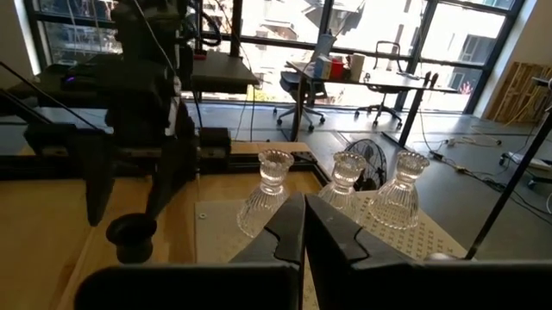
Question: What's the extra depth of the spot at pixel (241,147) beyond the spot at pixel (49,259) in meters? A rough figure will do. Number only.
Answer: 0.4

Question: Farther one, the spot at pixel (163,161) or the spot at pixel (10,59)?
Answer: spot at pixel (10,59)

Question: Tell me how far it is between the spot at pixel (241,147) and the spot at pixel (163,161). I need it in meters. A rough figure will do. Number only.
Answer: 0.6

